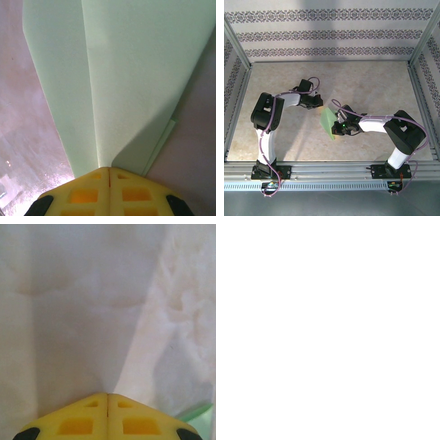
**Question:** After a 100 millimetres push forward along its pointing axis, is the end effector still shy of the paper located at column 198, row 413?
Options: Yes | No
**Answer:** No

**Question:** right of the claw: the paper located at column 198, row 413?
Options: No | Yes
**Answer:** Yes

